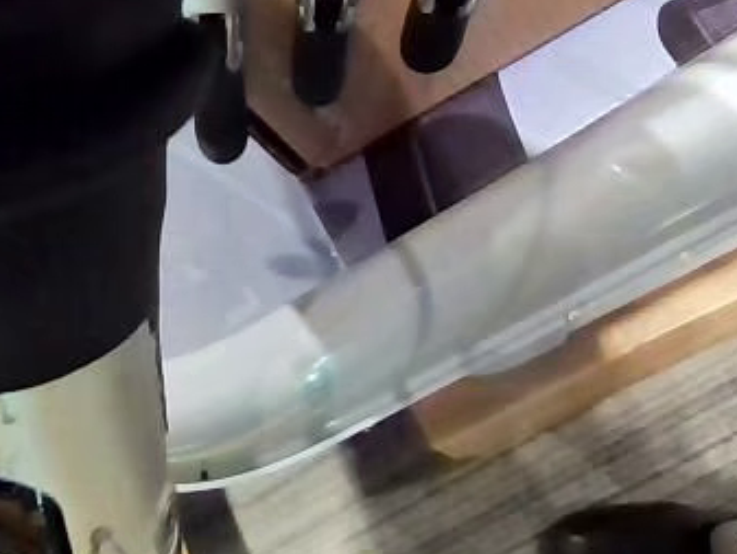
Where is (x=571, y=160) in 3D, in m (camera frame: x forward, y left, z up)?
(0.139, -0.038, 0.023)

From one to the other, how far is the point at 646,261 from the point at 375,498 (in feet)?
1.773

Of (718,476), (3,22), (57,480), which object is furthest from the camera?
(718,476)

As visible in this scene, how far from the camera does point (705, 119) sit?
0.132m

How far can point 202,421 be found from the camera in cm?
16.3

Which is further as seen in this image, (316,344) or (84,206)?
(316,344)

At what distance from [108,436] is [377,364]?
0.287 ft

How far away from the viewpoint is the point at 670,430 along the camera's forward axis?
0.592 meters

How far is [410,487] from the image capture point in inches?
25.02

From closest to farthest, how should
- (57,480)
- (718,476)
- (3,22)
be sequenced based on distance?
(3,22), (57,480), (718,476)

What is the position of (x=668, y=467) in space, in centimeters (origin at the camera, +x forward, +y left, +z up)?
(58.7, -22.4, -14.4)

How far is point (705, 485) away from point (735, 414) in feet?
0.191

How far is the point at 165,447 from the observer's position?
0.248ft

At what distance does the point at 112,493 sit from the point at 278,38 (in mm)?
114

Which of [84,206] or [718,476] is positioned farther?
[718,476]

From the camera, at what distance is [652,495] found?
0.586 meters

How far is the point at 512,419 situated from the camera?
504mm

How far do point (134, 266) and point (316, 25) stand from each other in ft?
0.278

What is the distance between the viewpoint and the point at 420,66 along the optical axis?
150 mm

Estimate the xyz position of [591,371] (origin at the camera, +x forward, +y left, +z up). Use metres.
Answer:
(0.486, -0.142, -0.060)

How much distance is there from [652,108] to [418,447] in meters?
0.539

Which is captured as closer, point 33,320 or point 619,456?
point 33,320

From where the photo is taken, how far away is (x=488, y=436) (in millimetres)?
520
